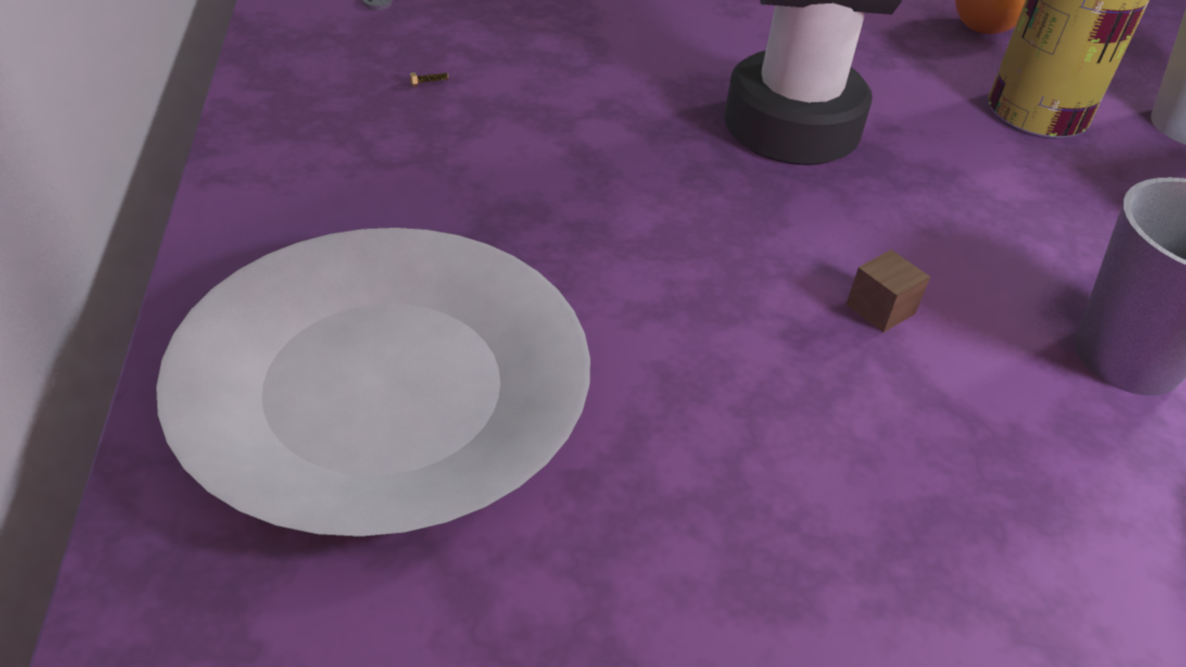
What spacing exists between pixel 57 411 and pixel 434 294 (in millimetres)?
183

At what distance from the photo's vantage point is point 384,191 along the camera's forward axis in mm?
563

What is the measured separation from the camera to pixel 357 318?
48.3cm

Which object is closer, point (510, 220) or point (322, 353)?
point (322, 353)

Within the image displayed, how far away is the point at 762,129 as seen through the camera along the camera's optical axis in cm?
59.8

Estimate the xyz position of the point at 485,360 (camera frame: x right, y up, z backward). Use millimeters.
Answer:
(-50, -13, -469)

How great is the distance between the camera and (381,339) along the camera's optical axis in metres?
0.474

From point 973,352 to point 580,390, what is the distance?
0.672 ft

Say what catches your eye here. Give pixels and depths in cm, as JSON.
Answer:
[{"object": "bolt", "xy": [427, 78], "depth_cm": 64.2}, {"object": "plate", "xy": [373, 382], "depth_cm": 45.4}]

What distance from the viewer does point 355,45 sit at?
2.216 feet

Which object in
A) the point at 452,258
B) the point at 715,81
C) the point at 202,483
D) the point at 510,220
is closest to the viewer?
the point at 202,483

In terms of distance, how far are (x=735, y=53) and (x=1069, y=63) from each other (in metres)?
0.213

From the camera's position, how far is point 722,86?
2.198 ft

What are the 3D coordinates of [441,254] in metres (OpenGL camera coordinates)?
(-0.076, 0.040, -0.503)

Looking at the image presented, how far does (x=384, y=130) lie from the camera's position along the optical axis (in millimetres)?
606

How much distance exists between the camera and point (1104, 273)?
47.2cm

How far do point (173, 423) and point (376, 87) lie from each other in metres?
0.301
